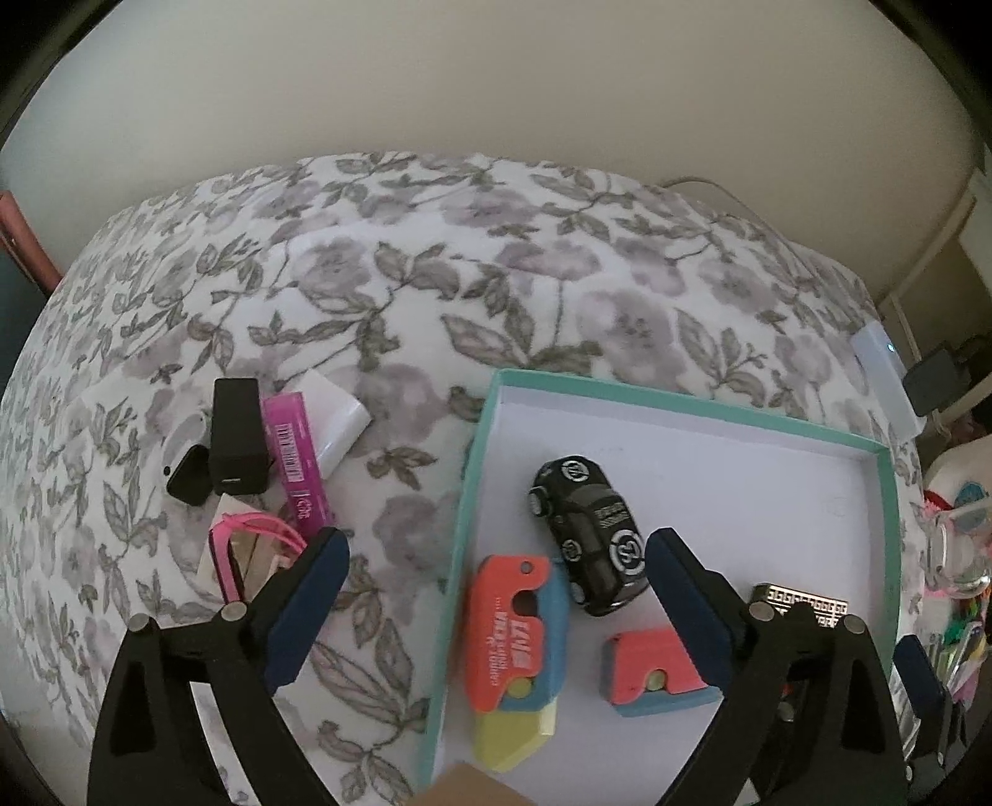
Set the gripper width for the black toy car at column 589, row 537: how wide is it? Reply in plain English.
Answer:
3.4 centimetres or so.
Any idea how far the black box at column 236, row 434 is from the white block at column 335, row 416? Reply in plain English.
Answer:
5.3 centimetres or so.
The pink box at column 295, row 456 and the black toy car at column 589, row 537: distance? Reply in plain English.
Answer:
~13.1 centimetres
